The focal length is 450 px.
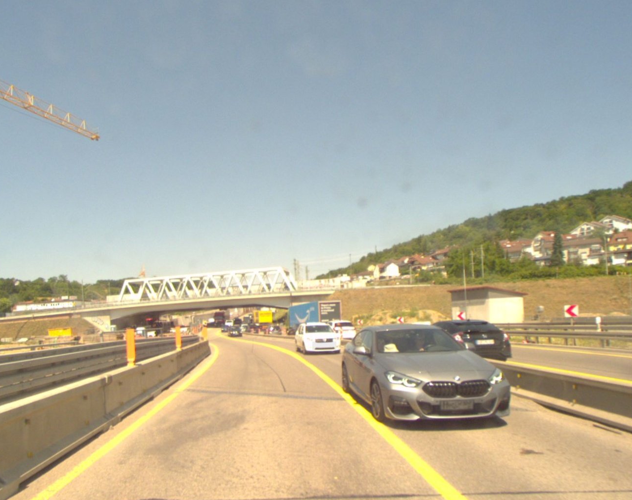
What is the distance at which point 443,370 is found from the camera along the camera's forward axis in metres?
7.18

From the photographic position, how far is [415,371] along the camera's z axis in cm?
716

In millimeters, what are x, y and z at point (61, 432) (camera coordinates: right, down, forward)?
(-3115, 2183, 4825)

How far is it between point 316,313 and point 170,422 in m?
42.5

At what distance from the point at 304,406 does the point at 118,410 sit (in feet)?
11.9

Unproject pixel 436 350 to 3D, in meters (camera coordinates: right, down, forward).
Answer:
(2.20, 1.90, 8.51)

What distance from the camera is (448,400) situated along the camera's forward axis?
681 centimetres

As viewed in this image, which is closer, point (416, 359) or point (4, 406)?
point (4, 406)

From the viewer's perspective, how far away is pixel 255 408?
8400 millimetres

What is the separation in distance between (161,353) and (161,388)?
4.33 metres

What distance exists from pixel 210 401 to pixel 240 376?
419 centimetres

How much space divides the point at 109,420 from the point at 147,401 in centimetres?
218

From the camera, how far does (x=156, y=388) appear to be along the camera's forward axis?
9.49 m

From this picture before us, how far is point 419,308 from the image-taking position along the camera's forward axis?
75087 mm

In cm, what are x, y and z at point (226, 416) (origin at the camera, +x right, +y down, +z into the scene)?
(-163, 296, 750)

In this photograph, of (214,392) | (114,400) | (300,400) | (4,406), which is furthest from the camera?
(214,392)

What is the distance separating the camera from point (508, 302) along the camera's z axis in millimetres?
50347

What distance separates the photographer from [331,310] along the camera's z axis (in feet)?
156

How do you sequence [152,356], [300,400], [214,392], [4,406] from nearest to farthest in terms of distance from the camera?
[4,406] → [300,400] → [214,392] → [152,356]

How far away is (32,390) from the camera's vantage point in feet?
21.7

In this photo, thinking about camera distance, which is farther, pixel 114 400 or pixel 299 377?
pixel 299 377

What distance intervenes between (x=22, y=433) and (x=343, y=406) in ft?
19.2

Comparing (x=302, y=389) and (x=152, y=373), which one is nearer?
(x=152, y=373)
